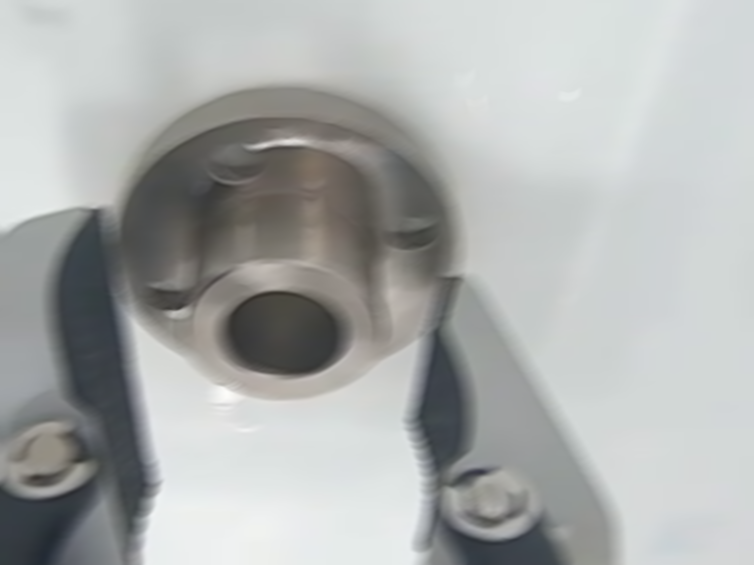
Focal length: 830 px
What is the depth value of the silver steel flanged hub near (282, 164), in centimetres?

approximately 12.1 centimetres

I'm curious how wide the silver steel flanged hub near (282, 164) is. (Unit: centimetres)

approximately 5.2 centimetres

